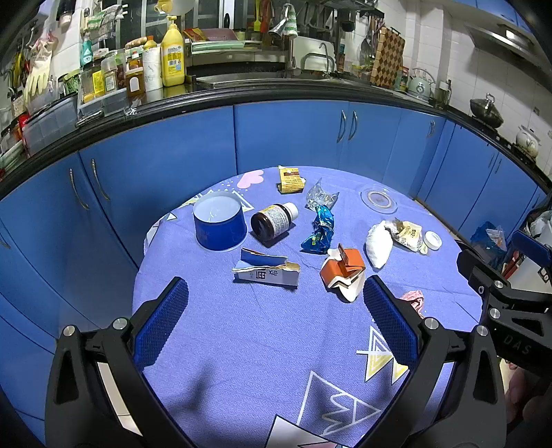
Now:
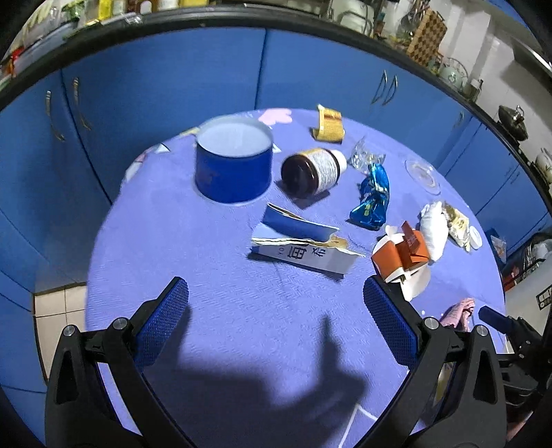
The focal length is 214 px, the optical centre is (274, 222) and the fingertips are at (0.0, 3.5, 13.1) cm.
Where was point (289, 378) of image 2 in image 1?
[263, 352]
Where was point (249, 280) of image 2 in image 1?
[235, 295]
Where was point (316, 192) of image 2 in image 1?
[274, 235]
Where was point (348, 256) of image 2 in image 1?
[292, 273]
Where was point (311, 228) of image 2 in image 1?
[269, 259]
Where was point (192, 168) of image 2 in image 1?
[193, 229]
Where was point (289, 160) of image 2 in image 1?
[254, 217]
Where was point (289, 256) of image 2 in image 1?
[257, 278]
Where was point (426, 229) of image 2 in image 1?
[368, 245]
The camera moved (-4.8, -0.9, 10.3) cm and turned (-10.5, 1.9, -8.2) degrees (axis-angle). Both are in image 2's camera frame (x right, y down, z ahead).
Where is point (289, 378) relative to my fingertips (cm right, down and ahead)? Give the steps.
Match in image 1: (263, 352)
Lens distortion: too large to triangulate
Estimated depth ≈ 11.7 cm
Right of the camera ≈ 1.0 cm
Down from the camera ≈ 10.7 cm
From the fingertips = (right, down, depth) - fingertips = (1.0, 10.7, 11.7) - (0.0, 3.5, 13.1) = (1.0, 7.2, -1.4) cm
If I closed now, would that point be between the fingertips? no
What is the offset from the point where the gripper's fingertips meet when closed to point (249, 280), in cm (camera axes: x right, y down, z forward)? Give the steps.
Match in image 1: (235, 295)
Lens distortion: too large to triangulate
Estimated depth ≈ 15.6 cm
Right of the camera ≈ -1.9 cm
Down from the camera ≈ 4.4 cm
From the fingertips = (right, down, depth) - fingertips = (-1.9, 4.4, 15.6) - (0.0, 3.5, 13.1) = (-1.9, 0.9, 2.5) cm
If I closed now, would that point be between the fingertips? no
